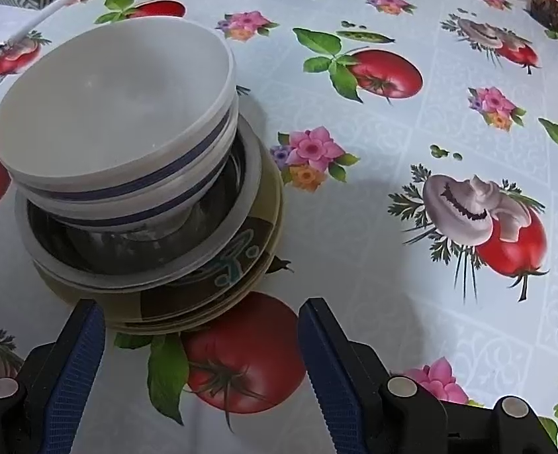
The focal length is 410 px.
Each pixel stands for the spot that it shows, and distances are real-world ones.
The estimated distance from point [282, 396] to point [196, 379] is 4.5 cm.
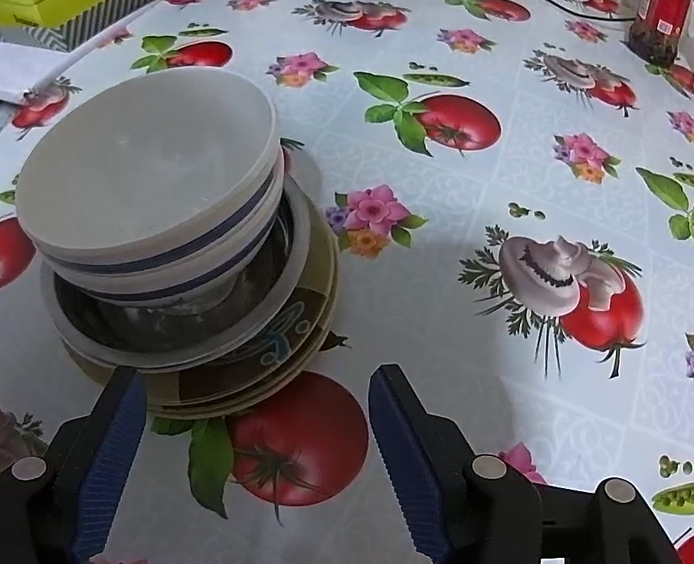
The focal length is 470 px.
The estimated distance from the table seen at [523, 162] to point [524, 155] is 0.6 cm.
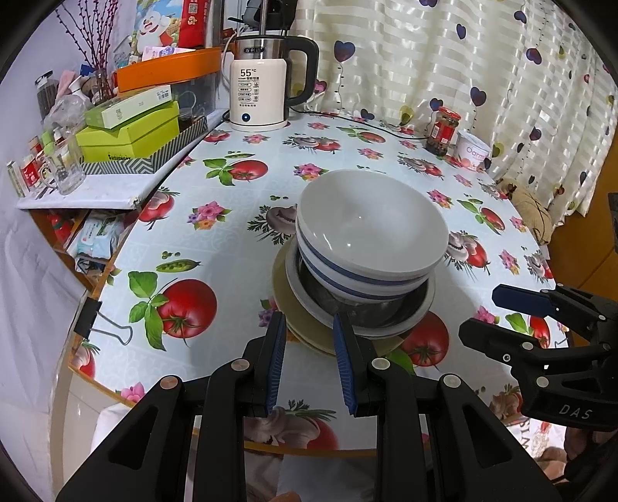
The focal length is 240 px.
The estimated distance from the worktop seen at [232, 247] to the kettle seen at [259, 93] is 37.0 cm.
